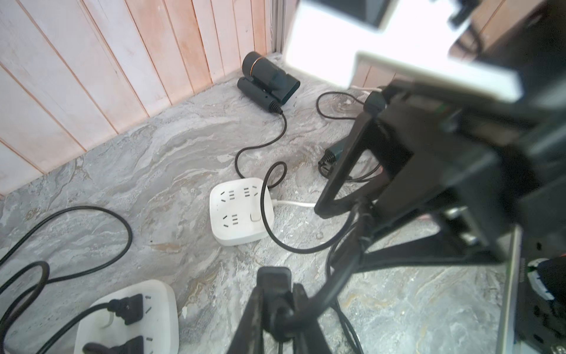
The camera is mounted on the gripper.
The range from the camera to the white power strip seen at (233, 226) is 291 mm.
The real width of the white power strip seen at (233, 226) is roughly 77 mm.
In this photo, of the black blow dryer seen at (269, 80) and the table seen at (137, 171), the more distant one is the black blow dryer.
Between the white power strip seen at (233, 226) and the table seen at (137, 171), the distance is 229 mm.
